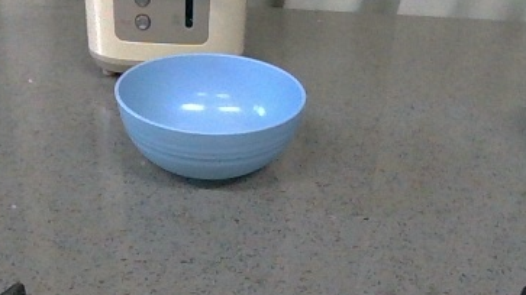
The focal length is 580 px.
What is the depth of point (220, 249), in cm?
34.2
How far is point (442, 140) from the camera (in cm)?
47.4
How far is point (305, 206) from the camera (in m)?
0.39
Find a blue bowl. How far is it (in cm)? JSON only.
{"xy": [205, 114], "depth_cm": 46.0}
